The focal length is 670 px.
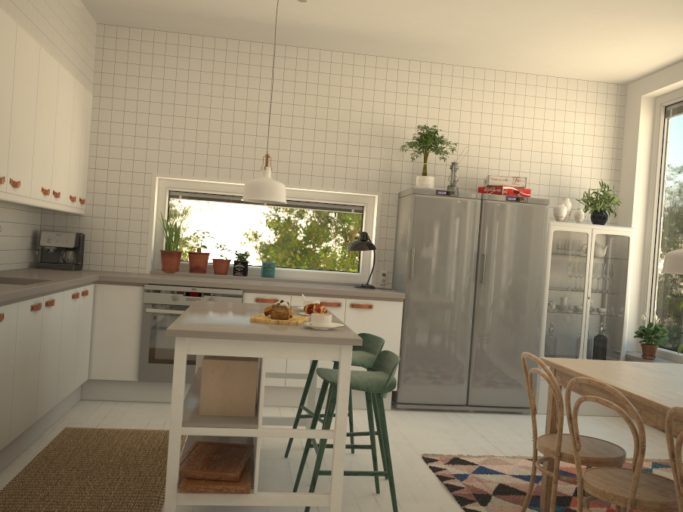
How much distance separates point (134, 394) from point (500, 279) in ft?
9.68

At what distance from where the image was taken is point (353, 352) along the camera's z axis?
3.82 metres

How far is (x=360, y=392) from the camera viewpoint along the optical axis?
521 centimetres

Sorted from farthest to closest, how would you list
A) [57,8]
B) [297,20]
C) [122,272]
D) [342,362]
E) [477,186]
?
[477,186] > [122,272] > [297,20] > [57,8] > [342,362]

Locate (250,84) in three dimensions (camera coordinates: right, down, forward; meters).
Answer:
(-0.75, -1.42, 5.56)

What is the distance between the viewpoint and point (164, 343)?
493 cm

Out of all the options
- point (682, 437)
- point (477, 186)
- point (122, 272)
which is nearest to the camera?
point (682, 437)

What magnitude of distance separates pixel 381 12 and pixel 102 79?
2329 millimetres

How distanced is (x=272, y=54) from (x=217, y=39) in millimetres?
454

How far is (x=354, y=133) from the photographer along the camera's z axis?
18.6 ft

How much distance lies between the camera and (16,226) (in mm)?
4834

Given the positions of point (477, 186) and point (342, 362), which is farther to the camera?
point (477, 186)

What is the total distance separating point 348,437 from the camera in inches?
173

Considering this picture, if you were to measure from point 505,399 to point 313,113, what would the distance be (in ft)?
9.27

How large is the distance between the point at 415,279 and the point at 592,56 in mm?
2252

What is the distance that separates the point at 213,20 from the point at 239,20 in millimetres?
213

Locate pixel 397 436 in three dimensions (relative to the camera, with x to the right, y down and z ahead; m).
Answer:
(0.38, 1.22, 4.52)

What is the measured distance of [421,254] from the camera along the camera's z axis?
524cm

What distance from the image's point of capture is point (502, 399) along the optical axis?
17.5 feet

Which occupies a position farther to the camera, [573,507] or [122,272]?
[122,272]

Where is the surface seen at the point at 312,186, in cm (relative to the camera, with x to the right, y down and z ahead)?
(-24, -59, 564)

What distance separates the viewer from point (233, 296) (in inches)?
196
